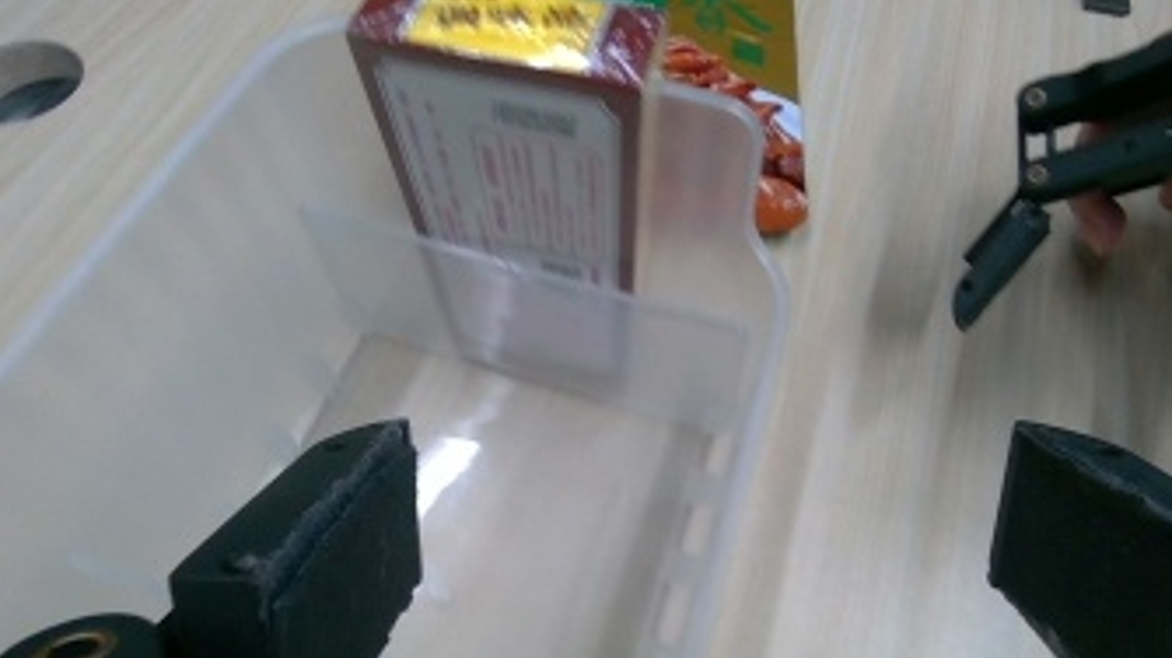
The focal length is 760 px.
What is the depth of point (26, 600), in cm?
16.2
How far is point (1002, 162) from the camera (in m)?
0.313
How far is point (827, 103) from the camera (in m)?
0.324
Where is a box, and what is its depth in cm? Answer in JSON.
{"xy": [502, 78], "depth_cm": 15.1}
